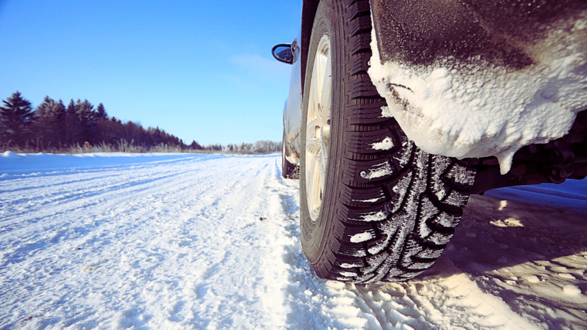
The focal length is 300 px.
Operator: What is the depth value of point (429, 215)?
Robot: 51.9 centimeters
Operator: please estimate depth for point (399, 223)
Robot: 51.9 centimeters
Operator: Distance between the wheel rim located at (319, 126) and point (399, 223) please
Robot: 27.6 centimeters
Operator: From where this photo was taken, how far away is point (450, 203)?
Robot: 51.7 centimeters
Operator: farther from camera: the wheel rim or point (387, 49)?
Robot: the wheel rim
